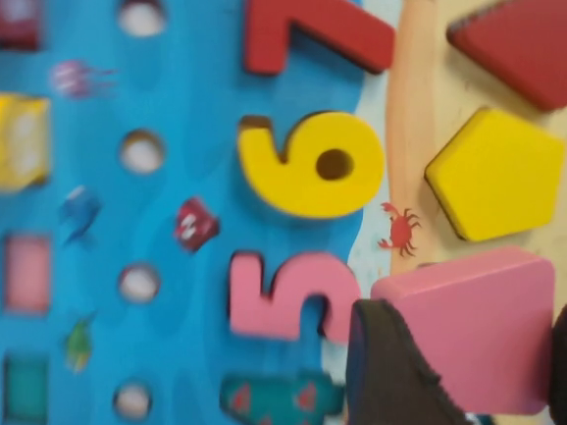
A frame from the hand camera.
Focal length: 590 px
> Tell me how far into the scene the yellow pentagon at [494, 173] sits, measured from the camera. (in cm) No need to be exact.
16
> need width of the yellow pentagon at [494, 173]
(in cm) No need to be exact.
3
